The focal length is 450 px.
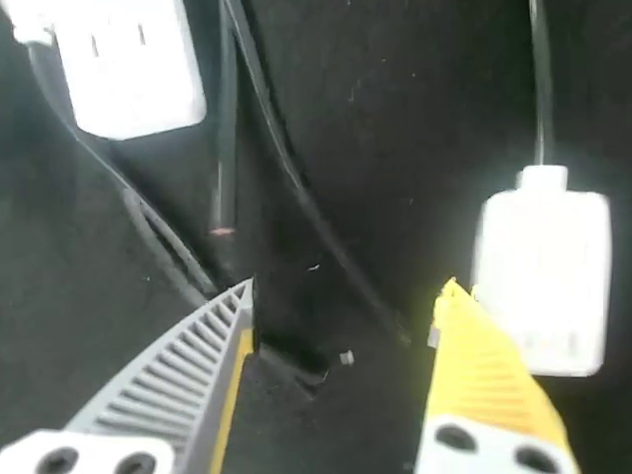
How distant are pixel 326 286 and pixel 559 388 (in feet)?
0.267

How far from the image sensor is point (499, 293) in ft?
0.418

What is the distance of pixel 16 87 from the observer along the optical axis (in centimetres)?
13.6

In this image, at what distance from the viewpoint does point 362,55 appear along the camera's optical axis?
0.138 metres

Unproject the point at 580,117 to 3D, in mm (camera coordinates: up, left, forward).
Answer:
(37, -81, 142)

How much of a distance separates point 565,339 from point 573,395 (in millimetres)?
38

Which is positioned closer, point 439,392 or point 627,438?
point 439,392

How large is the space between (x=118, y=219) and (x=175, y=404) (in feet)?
0.251

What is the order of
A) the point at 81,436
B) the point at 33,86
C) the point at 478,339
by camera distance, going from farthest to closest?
the point at 33,86 → the point at 478,339 → the point at 81,436

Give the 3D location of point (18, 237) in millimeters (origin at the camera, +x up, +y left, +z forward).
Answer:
(0, 94, 141)

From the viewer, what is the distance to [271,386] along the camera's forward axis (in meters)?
0.146

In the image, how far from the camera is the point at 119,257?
0.466ft

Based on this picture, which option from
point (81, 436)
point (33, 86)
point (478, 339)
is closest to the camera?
point (81, 436)

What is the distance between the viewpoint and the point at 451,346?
3.97 inches

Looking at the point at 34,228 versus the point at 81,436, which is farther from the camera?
the point at 34,228

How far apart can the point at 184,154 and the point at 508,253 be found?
0.099 m

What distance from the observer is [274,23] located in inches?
5.38

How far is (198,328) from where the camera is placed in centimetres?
10.6

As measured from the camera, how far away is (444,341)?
0.103m

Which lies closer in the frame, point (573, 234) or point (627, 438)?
point (573, 234)

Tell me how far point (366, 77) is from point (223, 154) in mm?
50

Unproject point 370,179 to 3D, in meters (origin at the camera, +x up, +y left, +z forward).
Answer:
(0.018, -0.017, 0.141)

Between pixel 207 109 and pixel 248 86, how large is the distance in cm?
1.4
